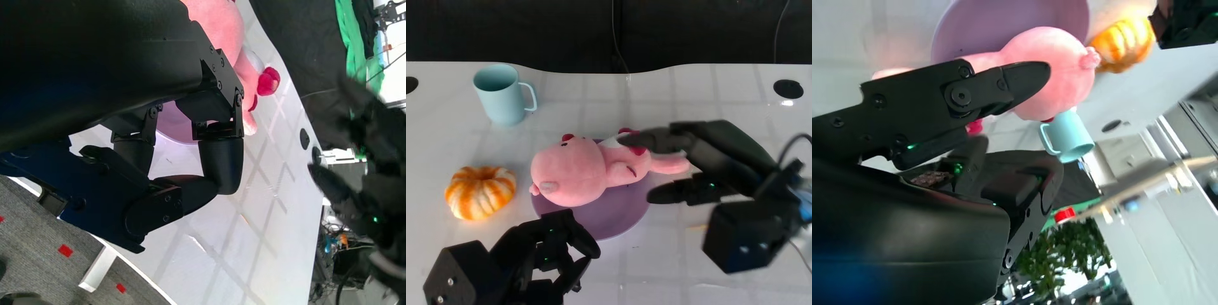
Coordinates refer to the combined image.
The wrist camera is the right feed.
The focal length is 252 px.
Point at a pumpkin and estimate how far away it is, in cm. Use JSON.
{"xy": [1123, 39], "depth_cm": 32.1}
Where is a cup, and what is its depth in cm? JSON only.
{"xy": [1069, 135], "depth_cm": 45.9}
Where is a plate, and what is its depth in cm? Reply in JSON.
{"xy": [1003, 26], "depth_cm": 29.4}
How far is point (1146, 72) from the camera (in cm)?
52.2
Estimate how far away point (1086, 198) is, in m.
1.149
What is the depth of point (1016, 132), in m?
0.545
